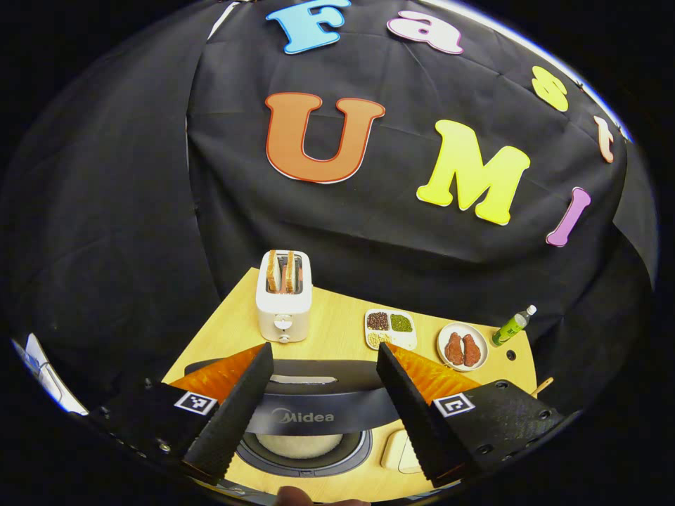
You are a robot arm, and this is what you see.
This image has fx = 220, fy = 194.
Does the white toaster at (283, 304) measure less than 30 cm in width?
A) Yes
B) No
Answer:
A
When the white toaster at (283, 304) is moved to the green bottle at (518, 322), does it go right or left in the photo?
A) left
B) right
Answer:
B
